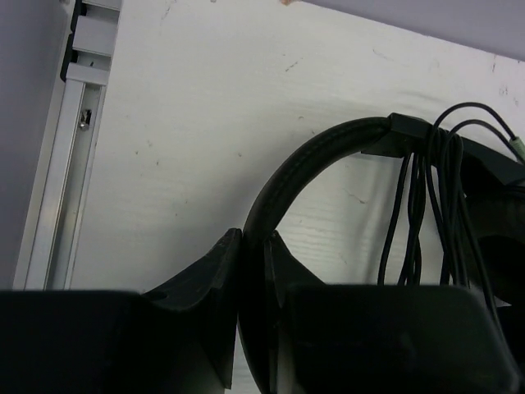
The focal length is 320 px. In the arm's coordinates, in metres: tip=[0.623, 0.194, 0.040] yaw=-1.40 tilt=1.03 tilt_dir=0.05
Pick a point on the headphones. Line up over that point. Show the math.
Headphones: at (478, 176)
Going straight down, the gripper lands at: (252, 236)
Offset right in the image ~ 0.116 m
Offset up in the image ~ 0.030 m
Image right, in the arm's axes = (cos(yaw), sin(yaw)) = (cos(-1.40), sin(-1.40)) = (0.170, -0.985)
Image up, in the arm's axes = (-sin(yaw), cos(yaw)) = (0.985, 0.170)
Move = offset right * image right + offset up * image up = 0.116 * (0.170, -0.985) + 0.030 * (0.985, 0.170) = (0.049, -0.109) m
Target = tip + move = (0.623, 0.194) + (0.049, -0.109) = (0.672, 0.085) m
Distance to move = sqrt(0.049**2 + (-0.109)**2) = 0.120 m
Lined up before moving (within 0.02 m)? 0.120 >= 0.02, so no
